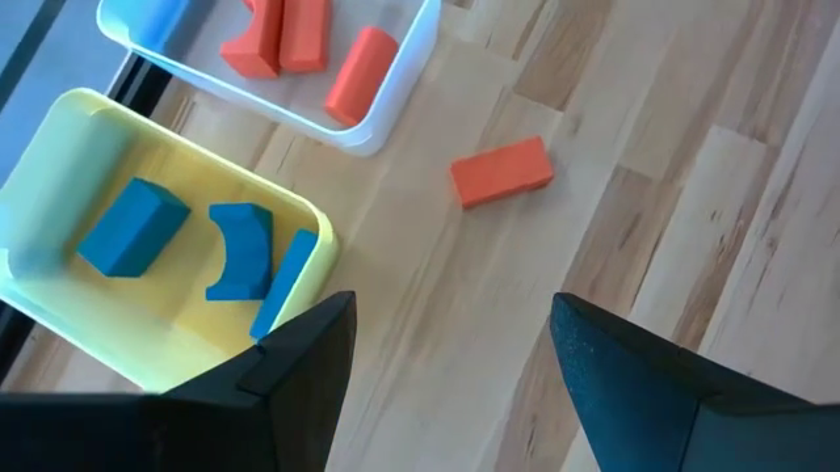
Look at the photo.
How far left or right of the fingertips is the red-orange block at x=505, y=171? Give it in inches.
1.6 inches right
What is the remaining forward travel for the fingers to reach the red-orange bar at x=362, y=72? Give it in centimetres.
approx. 18.7 centimetres
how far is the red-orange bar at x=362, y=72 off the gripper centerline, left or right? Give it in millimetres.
48 millimetres left
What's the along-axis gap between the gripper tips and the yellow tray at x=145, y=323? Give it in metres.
approx. 0.155 metres
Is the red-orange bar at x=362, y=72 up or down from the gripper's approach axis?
up
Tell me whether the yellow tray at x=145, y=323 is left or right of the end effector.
left
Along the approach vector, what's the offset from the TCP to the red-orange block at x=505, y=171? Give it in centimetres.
approx. 16.8 centimetres
